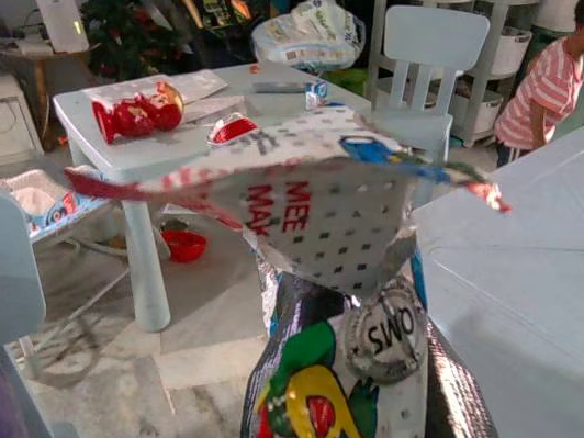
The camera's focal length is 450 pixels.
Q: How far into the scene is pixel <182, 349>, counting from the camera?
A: Roughly 1.132 metres from the viewpoint.
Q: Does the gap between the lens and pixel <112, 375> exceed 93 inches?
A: no
